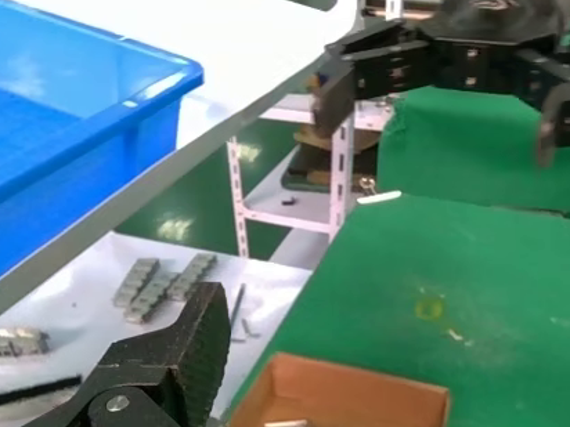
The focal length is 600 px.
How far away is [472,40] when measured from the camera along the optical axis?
313 mm

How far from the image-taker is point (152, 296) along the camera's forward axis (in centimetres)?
93.7

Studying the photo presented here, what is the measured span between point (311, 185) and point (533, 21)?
1.653 meters

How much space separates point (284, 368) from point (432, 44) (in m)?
0.379

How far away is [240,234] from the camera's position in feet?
6.241

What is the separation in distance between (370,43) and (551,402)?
17.47 inches

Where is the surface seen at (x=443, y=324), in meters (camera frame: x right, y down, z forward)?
(0.190, 0.132, 0.694)

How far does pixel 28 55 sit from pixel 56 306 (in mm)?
549

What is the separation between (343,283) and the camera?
775 millimetres

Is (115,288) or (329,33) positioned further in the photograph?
(115,288)

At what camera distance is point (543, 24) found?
1.031 feet

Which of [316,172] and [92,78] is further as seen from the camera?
[316,172]

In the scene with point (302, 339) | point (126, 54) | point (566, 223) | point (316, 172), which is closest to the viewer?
point (126, 54)

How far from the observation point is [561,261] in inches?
31.34

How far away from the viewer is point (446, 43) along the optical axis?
31.6cm

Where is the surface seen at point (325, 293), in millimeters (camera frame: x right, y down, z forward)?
(54, 102, 761)

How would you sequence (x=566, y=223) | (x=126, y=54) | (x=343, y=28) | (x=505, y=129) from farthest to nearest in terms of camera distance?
(x=505, y=129)
(x=566, y=223)
(x=343, y=28)
(x=126, y=54)

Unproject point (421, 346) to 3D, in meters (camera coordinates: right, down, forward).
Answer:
(0.156, 0.152, 0.664)

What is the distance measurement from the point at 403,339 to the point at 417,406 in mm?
133

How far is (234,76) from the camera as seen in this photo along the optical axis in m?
0.624

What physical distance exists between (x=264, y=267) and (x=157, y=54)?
1.969 ft

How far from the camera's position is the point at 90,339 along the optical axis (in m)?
0.881
